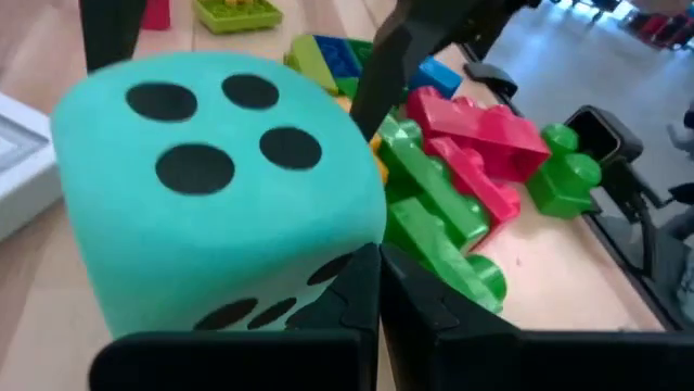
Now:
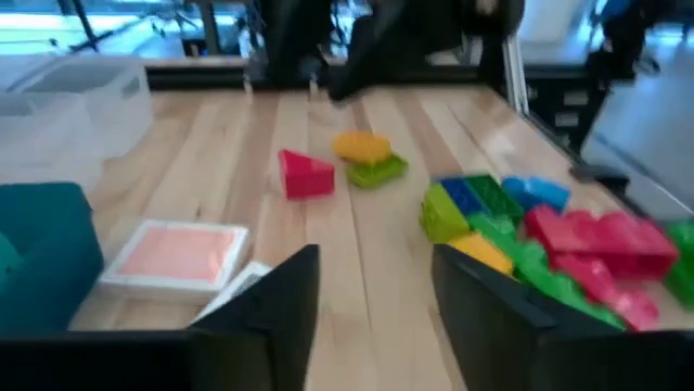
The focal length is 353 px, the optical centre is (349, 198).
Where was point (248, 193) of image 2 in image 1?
out of view
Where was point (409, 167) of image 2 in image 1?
[282, 19]
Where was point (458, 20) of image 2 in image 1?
moved
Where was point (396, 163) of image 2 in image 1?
[265, 9]
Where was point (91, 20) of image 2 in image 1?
out of view
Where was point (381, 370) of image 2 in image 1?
hidden
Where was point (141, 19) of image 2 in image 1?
out of view
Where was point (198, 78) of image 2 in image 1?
out of view
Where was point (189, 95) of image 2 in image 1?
out of view
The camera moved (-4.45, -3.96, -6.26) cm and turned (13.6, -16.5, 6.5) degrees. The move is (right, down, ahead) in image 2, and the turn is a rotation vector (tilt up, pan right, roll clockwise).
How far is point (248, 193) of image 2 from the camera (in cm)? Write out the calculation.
Same point in image 1: out of view, so can't triangulate
Depth by eye ~ 36.0 cm
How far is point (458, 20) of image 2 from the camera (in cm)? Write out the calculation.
Same point in image 1: it moved, so can't triangulate
Depth by eye ~ 18.6 cm
